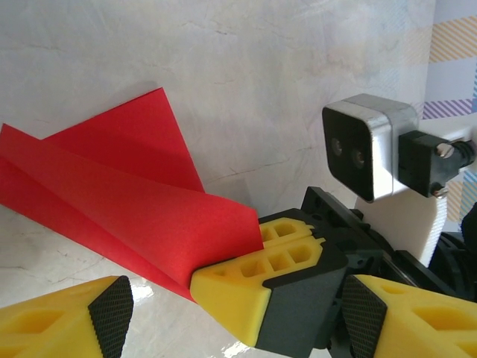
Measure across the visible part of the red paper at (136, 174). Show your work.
Real size ≈ 9.5 cm
Endpoints: (57, 134), (260, 239)
Size in pixels = √((260 - 57)² + (239 - 134)²) = 229 px
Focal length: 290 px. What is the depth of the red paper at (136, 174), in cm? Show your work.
Distance = focal length × real size / size in pixels = 290 × 9.5 / 229 = 12.0 cm
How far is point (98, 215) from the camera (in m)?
0.109
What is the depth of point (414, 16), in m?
0.479
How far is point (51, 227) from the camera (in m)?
0.106
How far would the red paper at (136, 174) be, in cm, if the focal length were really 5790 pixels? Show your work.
Distance = focal length × real size / size in pixels = 5790 × 9.5 / 229 = 240.2 cm
